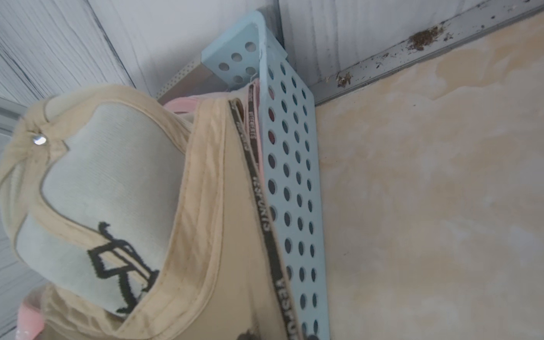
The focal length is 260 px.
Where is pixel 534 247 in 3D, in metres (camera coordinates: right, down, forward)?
(0.125, 0.035, 0.121)

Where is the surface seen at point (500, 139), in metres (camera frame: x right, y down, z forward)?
(0.123, -0.015, 0.143)

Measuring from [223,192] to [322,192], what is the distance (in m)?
0.108

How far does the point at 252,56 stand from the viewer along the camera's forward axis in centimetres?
20.0

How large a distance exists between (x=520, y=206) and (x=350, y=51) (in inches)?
5.80

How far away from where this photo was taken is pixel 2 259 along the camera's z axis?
0.306 metres

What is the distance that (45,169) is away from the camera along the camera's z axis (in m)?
0.133

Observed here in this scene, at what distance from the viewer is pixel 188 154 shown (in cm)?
11.9

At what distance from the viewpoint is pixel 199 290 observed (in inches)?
4.17

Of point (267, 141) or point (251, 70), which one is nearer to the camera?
point (267, 141)

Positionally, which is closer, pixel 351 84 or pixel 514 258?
pixel 514 258

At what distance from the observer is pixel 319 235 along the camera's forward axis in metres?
0.182

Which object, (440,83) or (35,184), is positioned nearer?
(35,184)

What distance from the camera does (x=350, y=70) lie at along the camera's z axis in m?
0.218

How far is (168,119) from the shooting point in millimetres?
147

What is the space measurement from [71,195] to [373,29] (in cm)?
21.6

